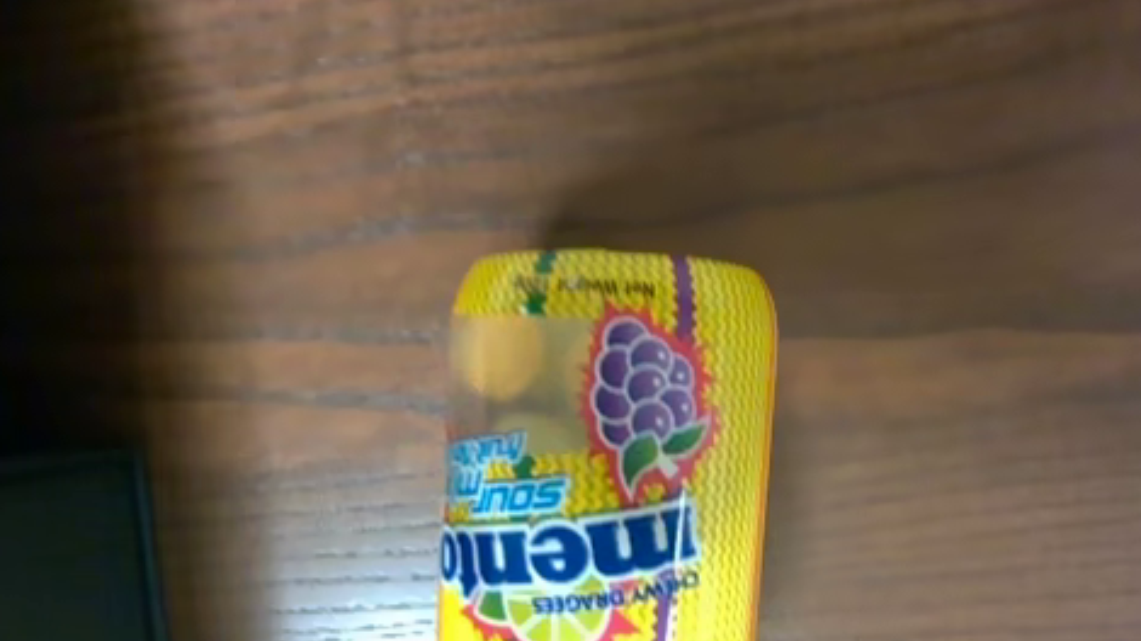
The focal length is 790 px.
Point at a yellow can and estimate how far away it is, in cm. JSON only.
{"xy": [612, 348], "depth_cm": 11.6}
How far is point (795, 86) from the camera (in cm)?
16.0
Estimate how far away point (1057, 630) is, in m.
0.161
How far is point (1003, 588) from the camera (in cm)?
16.2
